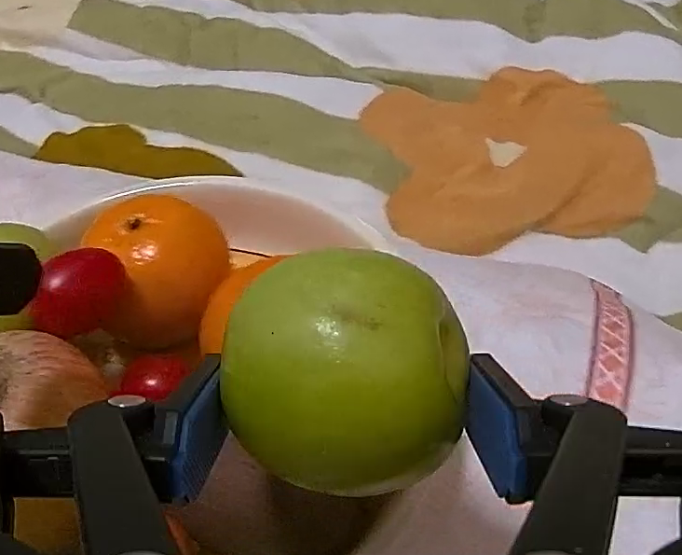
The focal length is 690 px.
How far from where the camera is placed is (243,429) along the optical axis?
4.89 inches

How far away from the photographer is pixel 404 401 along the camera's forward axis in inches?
4.51

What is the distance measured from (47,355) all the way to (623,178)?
0.51m

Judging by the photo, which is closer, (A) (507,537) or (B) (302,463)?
(B) (302,463)

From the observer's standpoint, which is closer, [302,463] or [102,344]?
[302,463]

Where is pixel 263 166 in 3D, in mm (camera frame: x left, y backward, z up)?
(71, -622, 100)

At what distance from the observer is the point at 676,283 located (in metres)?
0.50

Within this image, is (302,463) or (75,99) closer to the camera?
(302,463)

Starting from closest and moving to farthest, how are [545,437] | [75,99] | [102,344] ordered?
[545,437]
[102,344]
[75,99]

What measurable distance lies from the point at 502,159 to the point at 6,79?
2.000ft

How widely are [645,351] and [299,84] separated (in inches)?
20.13

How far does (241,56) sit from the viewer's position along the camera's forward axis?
0.74m

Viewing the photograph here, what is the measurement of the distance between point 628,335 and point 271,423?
0.20 m

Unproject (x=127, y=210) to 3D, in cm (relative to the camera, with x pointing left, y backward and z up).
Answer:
(8.1, -25.5, 2.5)

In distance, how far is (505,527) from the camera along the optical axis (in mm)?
222

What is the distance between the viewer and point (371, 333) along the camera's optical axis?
11.6cm

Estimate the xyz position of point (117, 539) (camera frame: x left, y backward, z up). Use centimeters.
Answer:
(2.3, -6.6, -2.8)

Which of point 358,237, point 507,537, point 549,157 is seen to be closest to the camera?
point 507,537

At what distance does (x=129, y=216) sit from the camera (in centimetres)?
25.2

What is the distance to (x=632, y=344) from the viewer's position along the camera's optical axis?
0.26 metres

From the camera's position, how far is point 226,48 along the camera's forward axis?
74.7cm

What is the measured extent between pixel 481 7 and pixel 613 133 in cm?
22.2

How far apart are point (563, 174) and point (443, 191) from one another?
10.7 centimetres
